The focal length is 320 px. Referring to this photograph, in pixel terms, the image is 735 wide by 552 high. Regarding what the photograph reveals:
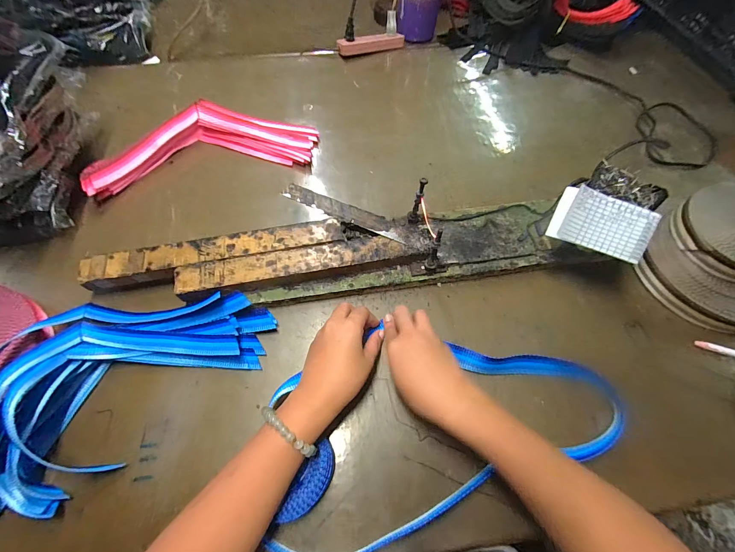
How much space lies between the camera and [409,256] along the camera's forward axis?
1.367 ft

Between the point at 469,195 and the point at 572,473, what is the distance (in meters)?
0.394

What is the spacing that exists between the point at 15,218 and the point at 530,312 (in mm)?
687

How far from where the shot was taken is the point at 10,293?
0.392 metres

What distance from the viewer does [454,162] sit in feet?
1.854

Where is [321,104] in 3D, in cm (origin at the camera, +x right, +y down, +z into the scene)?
(-8.9, -33.4, 63.0)

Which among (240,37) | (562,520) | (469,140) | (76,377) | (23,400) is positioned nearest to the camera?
(562,520)

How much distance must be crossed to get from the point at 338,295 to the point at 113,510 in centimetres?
31.3

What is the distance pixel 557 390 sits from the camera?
379 mm

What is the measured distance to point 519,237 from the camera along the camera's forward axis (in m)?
0.458

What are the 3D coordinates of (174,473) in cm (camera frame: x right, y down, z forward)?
(-19.7, 20.1, 33.0)

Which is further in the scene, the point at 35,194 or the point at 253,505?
the point at 35,194

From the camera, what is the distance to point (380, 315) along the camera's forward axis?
0.417m

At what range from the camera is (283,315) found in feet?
1.374

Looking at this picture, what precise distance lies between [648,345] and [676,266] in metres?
0.113

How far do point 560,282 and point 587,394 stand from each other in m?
0.144

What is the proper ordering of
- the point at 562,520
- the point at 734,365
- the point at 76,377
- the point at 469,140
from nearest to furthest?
the point at 562,520, the point at 76,377, the point at 734,365, the point at 469,140

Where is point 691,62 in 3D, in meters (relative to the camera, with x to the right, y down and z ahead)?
(0.710, -0.466, 0.706)

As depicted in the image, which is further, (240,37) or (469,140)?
(240,37)

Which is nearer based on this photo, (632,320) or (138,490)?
(138,490)

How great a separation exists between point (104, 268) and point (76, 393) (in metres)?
0.144

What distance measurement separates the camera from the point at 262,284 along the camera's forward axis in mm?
411

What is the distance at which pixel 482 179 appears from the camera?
55.4 cm
